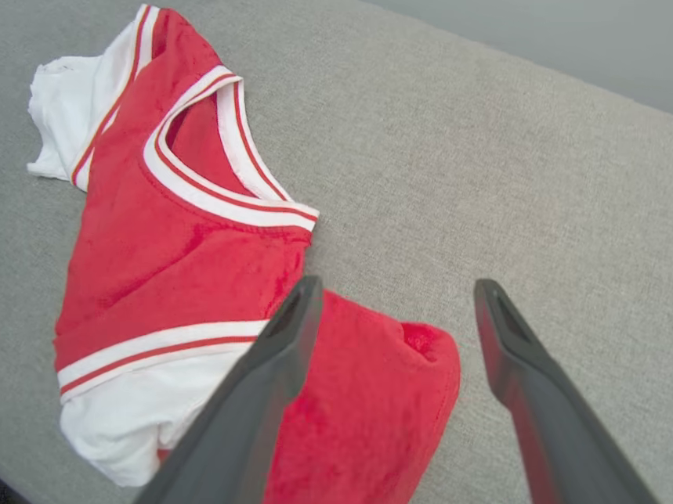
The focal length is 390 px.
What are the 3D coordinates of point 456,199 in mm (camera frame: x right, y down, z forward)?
(87, -38, 270)

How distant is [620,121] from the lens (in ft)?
1.015

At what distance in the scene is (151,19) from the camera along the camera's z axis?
317mm

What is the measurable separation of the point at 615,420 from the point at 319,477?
0.174 meters

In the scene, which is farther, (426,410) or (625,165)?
(625,165)

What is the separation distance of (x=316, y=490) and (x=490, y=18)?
0.577m

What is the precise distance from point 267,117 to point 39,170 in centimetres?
16.5

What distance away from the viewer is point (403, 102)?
315 millimetres

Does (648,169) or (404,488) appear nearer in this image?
(404,488)

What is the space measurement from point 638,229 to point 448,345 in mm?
175

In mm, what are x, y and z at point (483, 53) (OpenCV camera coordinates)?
(139, -189, 349)

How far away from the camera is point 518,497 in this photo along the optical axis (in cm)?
19.6

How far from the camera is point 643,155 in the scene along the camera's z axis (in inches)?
11.45

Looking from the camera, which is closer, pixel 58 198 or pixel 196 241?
pixel 196 241

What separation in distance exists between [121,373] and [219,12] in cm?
32.9

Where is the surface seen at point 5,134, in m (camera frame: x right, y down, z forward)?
(-0.253, -0.091, 0.316)

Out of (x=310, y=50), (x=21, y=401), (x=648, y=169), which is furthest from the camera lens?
(x=310, y=50)

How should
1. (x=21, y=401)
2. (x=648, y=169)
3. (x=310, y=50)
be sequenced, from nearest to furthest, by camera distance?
(x=21, y=401) < (x=648, y=169) < (x=310, y=50)

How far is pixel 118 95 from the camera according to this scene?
0.295 m

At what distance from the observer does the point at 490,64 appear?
341 millimetres

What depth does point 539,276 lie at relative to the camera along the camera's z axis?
9.57 inches

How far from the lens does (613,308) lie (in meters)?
0.233

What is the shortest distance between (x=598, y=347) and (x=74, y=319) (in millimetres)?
309
